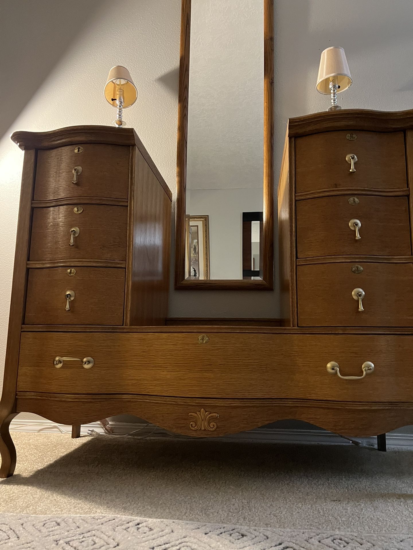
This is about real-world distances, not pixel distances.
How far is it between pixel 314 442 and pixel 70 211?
1200 mm

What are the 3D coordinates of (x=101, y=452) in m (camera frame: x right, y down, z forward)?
(-0.35, 0.60, 1.38)

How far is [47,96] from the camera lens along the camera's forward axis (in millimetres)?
1981

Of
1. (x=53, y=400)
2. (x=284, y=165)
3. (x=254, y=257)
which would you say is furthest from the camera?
(x=254, y=257)

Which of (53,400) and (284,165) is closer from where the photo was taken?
(53,400)

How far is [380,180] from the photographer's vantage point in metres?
1.14

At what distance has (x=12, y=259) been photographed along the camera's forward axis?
1881 millimetres

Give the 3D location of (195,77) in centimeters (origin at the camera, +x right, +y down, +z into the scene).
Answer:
(-5, -88, 184)

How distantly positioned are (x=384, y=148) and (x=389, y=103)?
0.71 meters

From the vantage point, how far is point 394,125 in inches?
45.3

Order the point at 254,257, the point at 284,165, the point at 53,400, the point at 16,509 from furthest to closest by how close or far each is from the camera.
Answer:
the point at 254,257 > the point at 284,165 > the point at 53,400 > the point at 16,509

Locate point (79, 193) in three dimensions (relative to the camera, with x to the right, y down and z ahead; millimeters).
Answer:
(-372, -241, 1215)

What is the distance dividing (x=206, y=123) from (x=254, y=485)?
1415 millimetres

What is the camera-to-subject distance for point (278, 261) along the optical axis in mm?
1653

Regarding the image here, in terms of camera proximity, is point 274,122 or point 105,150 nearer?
point 105,150

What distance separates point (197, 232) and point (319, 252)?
2.33 feet

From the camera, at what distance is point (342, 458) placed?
53.2 inches

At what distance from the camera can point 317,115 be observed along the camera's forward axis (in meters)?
1.17

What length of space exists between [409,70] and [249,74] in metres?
0.67

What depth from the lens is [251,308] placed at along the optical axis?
168 cm

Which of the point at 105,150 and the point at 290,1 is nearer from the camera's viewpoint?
the point at 105,150

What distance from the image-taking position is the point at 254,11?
183 cm

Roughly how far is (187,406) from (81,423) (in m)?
0.29
